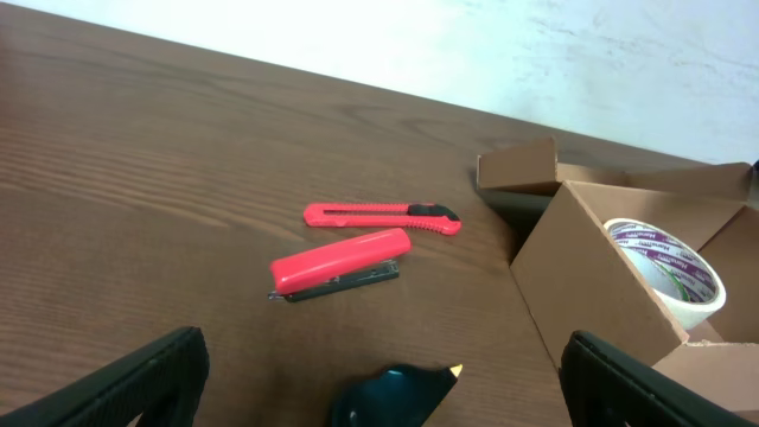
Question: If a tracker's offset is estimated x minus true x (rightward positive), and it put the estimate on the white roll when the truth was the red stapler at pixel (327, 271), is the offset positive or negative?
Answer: positive

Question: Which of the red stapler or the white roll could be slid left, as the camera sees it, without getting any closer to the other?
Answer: the red stapler

